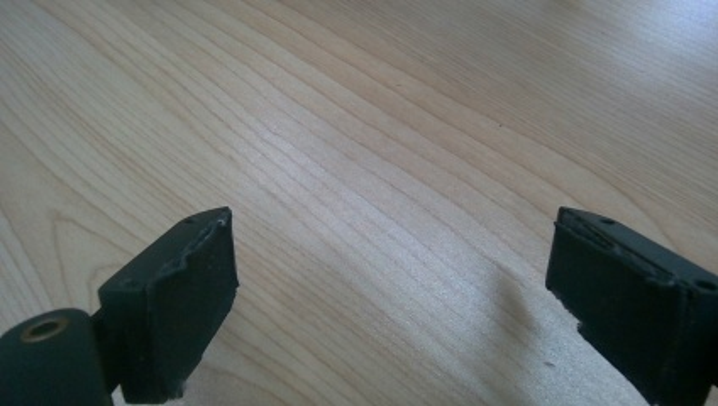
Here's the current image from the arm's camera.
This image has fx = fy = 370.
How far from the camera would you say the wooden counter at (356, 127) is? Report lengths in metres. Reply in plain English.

Seen from the camera, the wooden counter at (356, 127) lies at a depth of 0.143 metres.

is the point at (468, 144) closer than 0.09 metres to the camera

nope

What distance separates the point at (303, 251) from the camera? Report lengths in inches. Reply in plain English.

The point at (303, 251) has a depth from the camera of 4.8 inches.

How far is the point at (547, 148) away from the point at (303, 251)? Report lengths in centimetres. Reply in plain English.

Taking depth into account, the point at (547, 148) and the point at (303, 251) are 9.6 centimetres apart.

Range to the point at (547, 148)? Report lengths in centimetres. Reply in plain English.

From where the picture was taken, the point at (547, 148) is about 13.5 centimetres away.

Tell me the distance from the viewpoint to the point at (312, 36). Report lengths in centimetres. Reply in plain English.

The distance between the lens and the point at (312, 36) is 16.6 centimetres.

